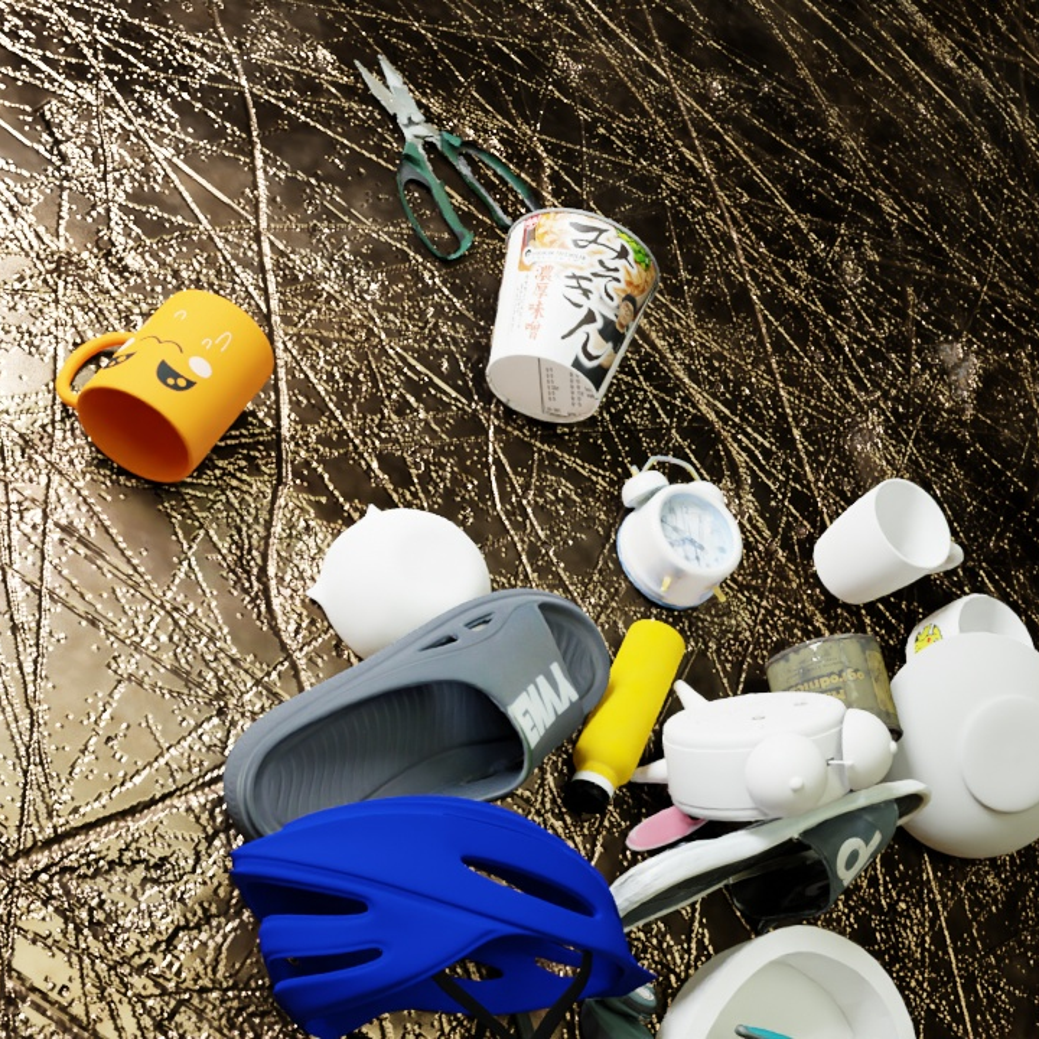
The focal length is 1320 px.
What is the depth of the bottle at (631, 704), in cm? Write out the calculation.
Opposite edges: (666, 623), (580, 813)
Real size across the view ≈ 14.3 cm
Size in pixels = √((666 − 580)² + (813 − 623)²) = 209 px
Depth = focal length × real size ÷ size in pixels = 1320 × 14.3 ÷ 209 = 90.3 cm
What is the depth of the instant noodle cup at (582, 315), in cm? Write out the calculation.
Opposite edges: (593, 212), (558, 423)
Real size across the view ≈ 16.2 cm
Size in pixels = √((593 − 558)² + (423 − 212)²) = 214 px
Depth = focal length × real size ÷ size in pixels = 1320 × 16.2 ÷ 214 = 99.9 cm
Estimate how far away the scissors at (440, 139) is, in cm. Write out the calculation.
Opposite edges: (379, 56), (541, 208)
Real size across the view ≈ 18.3 cm
Size in pixels = √((541 − 379)² + (208 − 56)²) = 222 px
Depth = focal length × real size ÷ size in pixels = 1320 × 18.3 ÷ 222 = 108.8 cm
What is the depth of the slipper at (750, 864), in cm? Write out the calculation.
Opposite edges: (612, 894), (928, 801)
Real size across the view ≈ 21.9 cm
Size in pixels = √((928 − 612)² + (894 − 801)²) = 329 px
Depth = focal length × real size ÷ size in pixels = 1320 × 21.9 ÷ 329 = 87.9 cm
